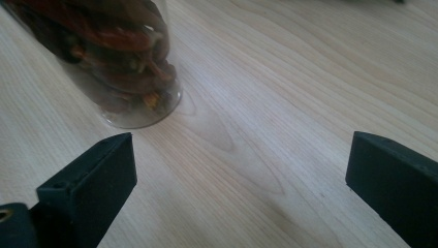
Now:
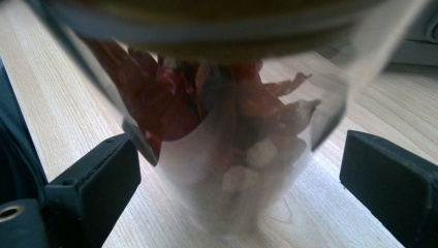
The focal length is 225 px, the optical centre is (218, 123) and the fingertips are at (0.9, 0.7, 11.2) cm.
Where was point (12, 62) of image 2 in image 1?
out of view
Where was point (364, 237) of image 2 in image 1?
[258, 120]
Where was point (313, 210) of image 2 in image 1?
[216, 103]
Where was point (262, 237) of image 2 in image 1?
[166, 127]
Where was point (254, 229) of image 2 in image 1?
[159, 122]
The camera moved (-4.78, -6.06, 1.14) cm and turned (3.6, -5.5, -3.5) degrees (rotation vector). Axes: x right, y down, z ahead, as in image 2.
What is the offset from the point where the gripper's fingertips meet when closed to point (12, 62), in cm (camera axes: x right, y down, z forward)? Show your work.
Match in image 1: out of view, so can't triangulate
Estimated depth ≈ 23.6 cm
Right of the camera ≈ -21.8 cm
Down from the camera ≈ -6.5 cm
Offset = (right, down, depth) - fingertips = (-21.8, -6.5, 23.6) - (0.9, 0.7, 11.2) = (-22.7, -7.2, 12.4) cm
Between the fingers? no
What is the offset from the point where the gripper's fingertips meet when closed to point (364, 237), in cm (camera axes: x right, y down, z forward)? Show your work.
Match in image 1: (258, 120)
Lens distortion: small
With the camera's turn undone = (258, 120) rotated by (-3.6, 5.5, 3.5) degrees = (280, 137)
Shift in y = 137 - 237 = -100 px
Pixels from centre = 137 - 123 = 14 px
Depth = (focal length · move down - pixels from centre · move ahead) / shift = (225 · (-6.06) - 14 · 1.14) / (-100) = (-1363.5 - 15.96) / (-100) = -1379.46 / (-100) = 13.8 cm
Right of the camera = (x - centre x) · depth / focal length = (364 - 218) · 13.8 / 225 = 9.0 cm
Down from the camera = (y - centre y) · depth / focal length = (237 - 123) · 13.8 / 225 = 7.0 cm
Offset = (right, down, depth) - fingertips = (9.0, 7.0, 13.8) - (0.9, 0.7, 11.2) = (8.1, 6.3, 2.6) cm
Between the fingers? no
